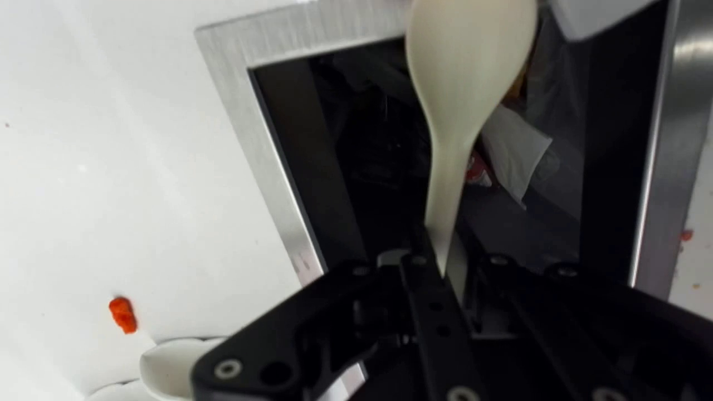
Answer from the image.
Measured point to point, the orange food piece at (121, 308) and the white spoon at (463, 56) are 250 millimeters apart.
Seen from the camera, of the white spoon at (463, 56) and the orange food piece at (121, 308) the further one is the orange food piece.
